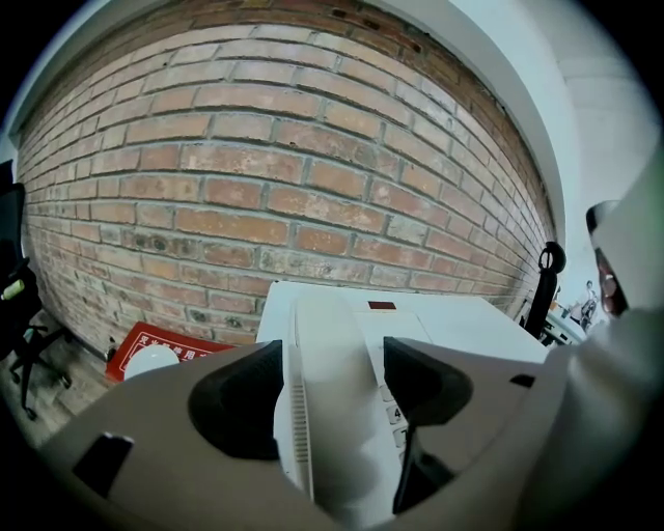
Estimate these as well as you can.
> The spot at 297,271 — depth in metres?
about 0.313 m
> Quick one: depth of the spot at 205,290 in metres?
about 0.282 m
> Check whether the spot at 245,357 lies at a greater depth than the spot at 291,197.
no
